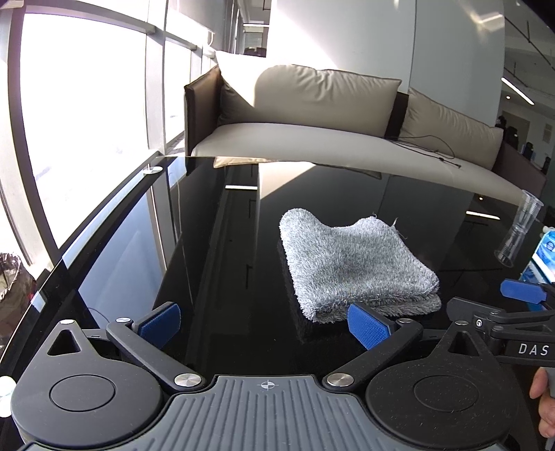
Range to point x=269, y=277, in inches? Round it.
9 in
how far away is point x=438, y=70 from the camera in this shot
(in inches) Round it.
46 in
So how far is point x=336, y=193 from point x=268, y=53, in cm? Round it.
139 cm
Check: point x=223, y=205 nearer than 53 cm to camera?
yep
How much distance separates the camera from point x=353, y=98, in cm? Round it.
111 cm
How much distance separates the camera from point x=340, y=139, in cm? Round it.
96 cm
